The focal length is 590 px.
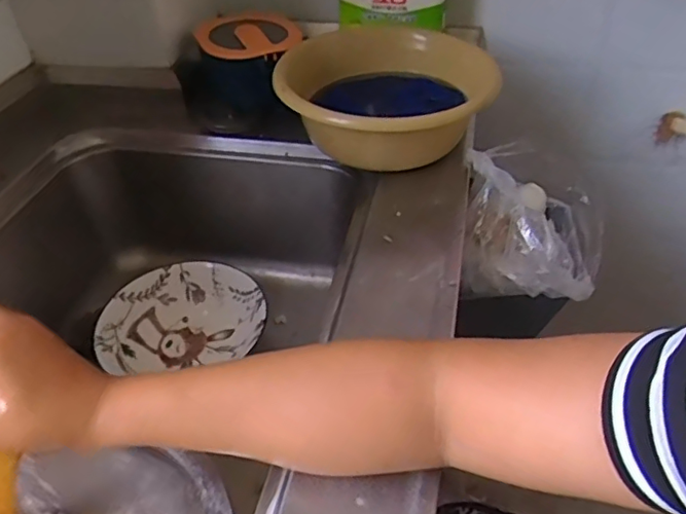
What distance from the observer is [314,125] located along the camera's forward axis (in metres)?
0.61

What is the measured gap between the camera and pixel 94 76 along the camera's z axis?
78.6 cm

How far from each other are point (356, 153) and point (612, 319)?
0.69 m

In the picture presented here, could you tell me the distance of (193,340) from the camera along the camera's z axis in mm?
735

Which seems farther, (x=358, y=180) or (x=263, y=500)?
(x=358, y=180)

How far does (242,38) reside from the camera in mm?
742

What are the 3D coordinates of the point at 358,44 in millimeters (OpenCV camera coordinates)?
(20, -278, 767)

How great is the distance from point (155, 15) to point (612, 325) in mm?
915

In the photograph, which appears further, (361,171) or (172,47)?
(172,47)

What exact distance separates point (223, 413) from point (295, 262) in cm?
44.1

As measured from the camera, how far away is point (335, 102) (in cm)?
71.4

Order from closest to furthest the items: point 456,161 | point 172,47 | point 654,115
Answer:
point 456,161 → point 172,47 → point 654,115

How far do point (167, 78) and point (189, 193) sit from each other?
151mm

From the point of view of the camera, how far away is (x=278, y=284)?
2.607 ft

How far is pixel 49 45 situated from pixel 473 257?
1.999 feet

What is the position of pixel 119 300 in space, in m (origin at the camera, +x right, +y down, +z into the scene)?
(-0.274, 0.054, 0.719)

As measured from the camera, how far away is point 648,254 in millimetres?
1008

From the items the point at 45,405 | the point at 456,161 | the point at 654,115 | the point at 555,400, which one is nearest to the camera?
the point at 555,400

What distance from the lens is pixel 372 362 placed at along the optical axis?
36.0 cm

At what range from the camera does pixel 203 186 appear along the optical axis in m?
0.75

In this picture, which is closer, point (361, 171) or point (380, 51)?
point (361, 171)

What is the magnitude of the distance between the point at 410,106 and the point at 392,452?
18.00 inches

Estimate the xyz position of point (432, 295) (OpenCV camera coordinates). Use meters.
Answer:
(0.078, 0.034, 0.513)
